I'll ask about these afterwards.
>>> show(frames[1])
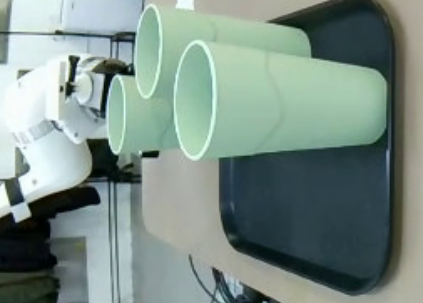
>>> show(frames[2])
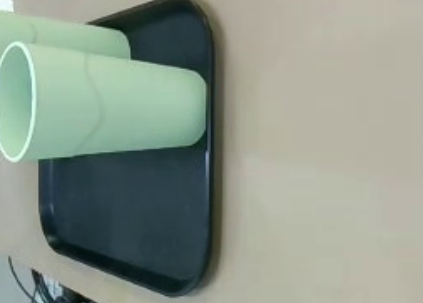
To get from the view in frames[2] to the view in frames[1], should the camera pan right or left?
left
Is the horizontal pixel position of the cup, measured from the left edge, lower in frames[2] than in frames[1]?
yes
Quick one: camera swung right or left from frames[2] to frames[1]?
left
